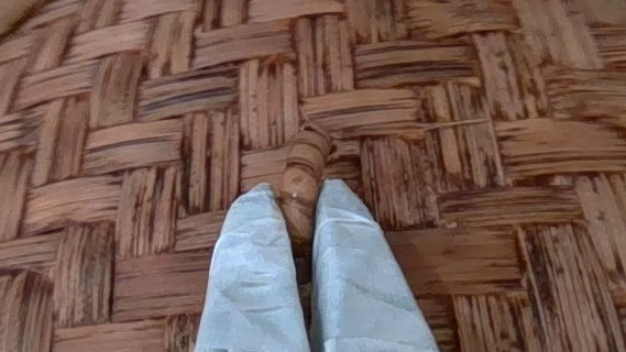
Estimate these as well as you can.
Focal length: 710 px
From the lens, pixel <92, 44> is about 20 cm away.
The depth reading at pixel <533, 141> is 16 cm.
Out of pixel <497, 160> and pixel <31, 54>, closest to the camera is pixel <497, 160>.
